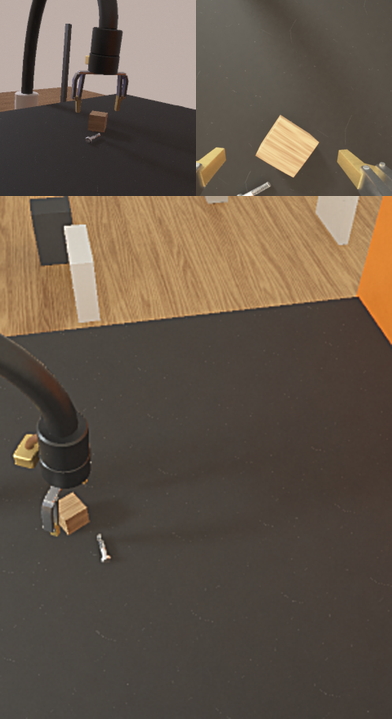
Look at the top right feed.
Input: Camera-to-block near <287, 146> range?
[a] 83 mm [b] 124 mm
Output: b
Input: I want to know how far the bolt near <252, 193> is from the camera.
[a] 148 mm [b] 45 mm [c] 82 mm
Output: a
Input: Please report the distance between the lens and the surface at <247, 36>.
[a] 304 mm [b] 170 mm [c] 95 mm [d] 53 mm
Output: b
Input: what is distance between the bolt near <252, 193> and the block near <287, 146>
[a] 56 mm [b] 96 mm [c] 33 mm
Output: b
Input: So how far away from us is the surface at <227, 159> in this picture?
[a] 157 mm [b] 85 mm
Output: a
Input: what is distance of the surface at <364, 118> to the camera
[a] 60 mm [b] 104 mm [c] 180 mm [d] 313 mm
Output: c
